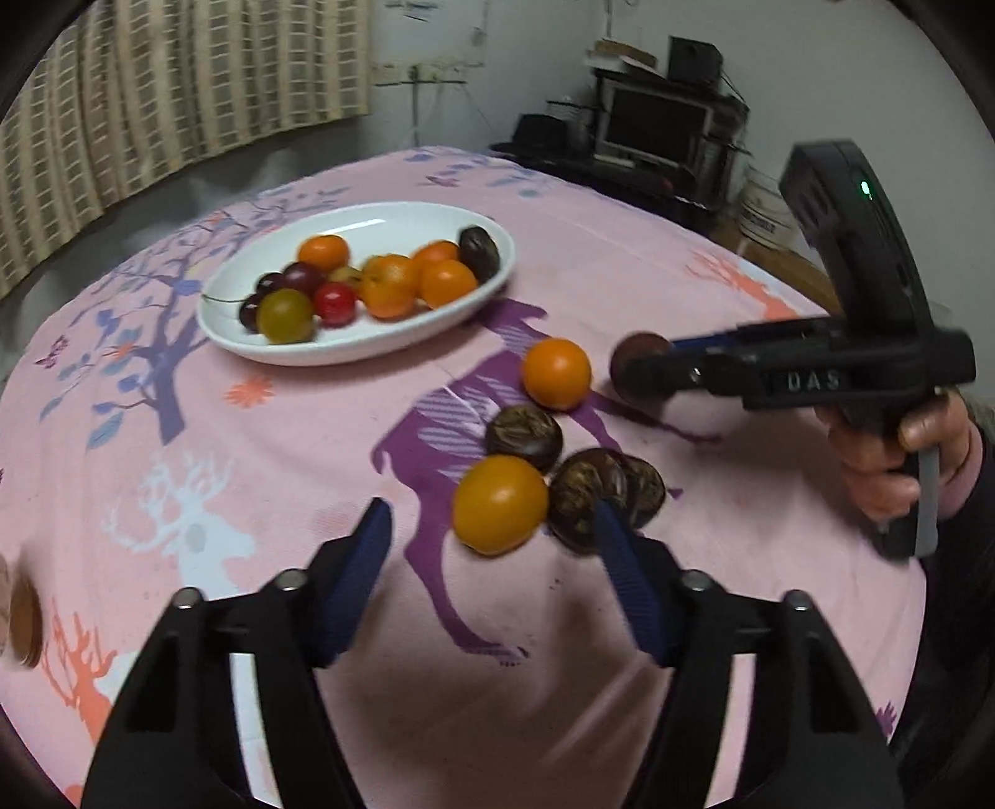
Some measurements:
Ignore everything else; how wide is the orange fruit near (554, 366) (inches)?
1.4

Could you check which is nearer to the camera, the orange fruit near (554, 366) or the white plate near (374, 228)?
orange fruit

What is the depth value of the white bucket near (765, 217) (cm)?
92.5

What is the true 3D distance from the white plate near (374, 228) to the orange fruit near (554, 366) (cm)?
27.3

